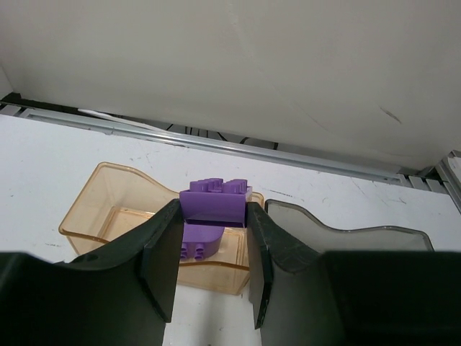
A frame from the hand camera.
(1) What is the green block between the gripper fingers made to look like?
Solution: The block is purple, not green.
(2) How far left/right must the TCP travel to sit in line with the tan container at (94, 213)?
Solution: Left by 12cm.
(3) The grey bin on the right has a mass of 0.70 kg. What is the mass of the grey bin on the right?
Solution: The grey bin on the right has a mass of 0.70 kg.
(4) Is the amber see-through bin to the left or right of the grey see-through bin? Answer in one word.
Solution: Left
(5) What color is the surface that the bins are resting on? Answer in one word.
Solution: White
